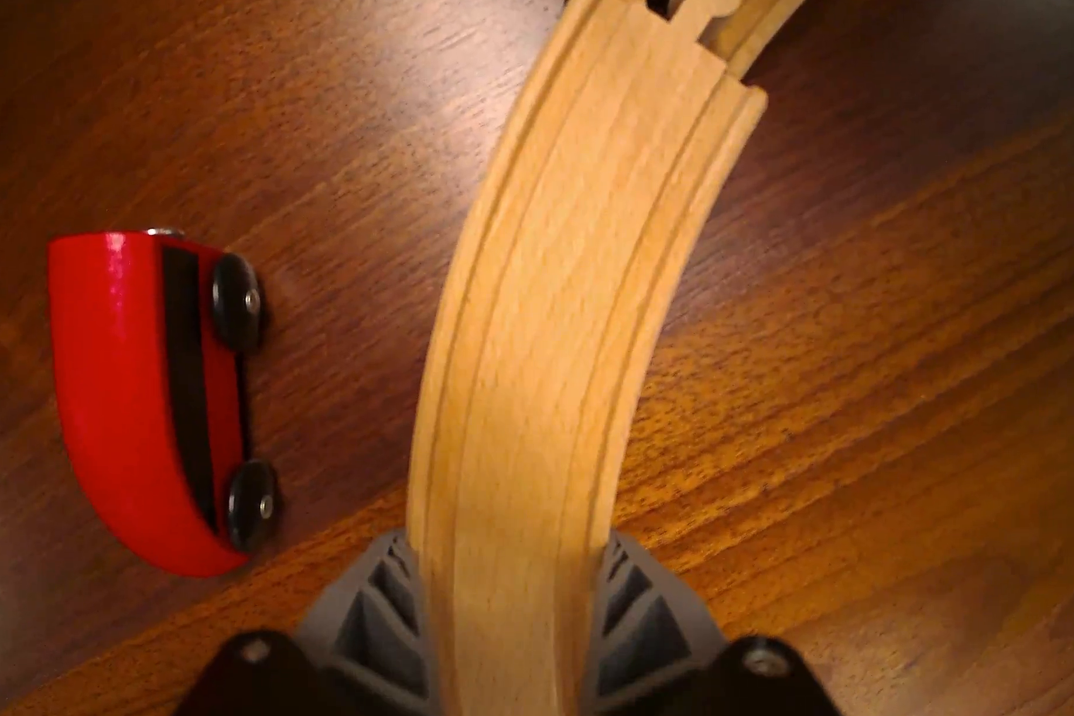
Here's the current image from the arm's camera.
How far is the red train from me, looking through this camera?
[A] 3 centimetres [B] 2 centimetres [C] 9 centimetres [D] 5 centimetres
[C]
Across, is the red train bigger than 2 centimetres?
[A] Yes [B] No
[A]
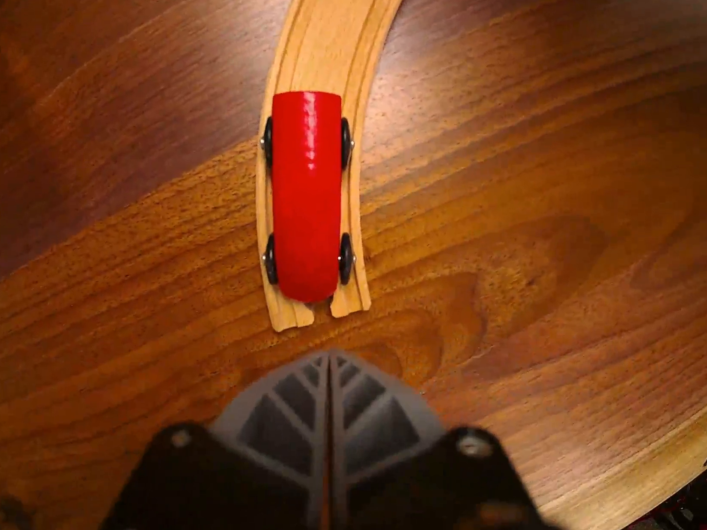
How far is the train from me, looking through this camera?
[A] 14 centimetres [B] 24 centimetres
[A]
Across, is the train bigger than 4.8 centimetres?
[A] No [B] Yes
[A]
